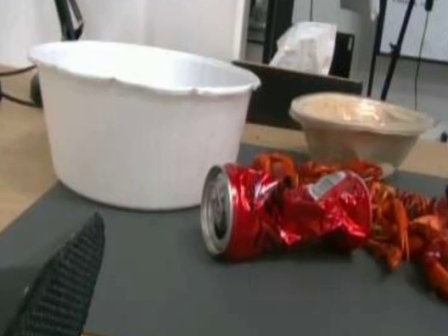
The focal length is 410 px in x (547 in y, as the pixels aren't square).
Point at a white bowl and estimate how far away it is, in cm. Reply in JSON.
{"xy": [141, 121], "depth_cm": 32.8}
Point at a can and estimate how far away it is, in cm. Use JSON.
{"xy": [286, 210], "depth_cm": 31.4}
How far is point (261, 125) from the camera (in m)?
0.715
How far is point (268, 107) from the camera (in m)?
0.709
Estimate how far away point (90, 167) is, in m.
0.348
